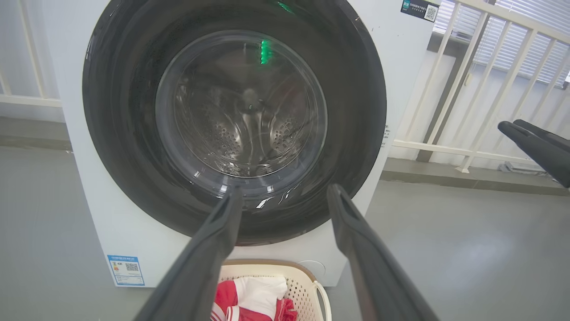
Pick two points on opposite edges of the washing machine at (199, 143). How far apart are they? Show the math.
True size ≈ 59.8 cm
Edge pixels: (72, 143), (390, 143)
Apparent size = 390 - 72 = 318 px
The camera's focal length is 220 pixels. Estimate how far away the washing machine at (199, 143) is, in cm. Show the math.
Distance = focal length * true size / apparent size = 220 * 59.8 / 318 = 41.4 cm
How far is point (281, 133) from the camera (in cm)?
43.4
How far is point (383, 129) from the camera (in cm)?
37.3
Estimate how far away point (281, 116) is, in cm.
41.4
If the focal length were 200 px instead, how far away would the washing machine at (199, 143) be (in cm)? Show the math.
Distance = focal length * true size / apparent size = 200 * 59.8 / 318 = 37.6 cm
